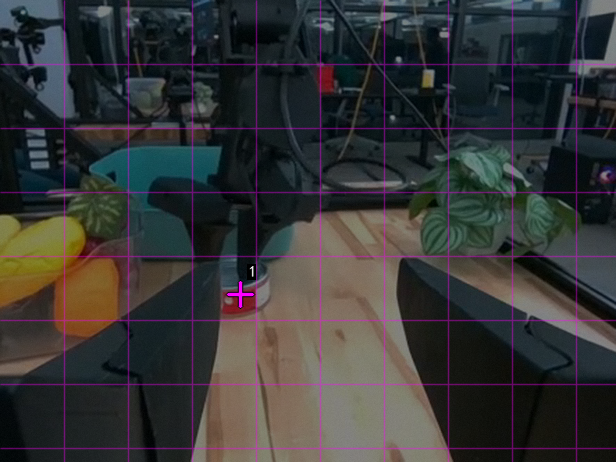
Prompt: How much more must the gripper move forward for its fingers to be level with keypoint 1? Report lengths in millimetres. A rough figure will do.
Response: 308 mm

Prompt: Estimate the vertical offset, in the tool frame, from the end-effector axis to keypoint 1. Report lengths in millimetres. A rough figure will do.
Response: down 189 mm

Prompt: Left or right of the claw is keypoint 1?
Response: left

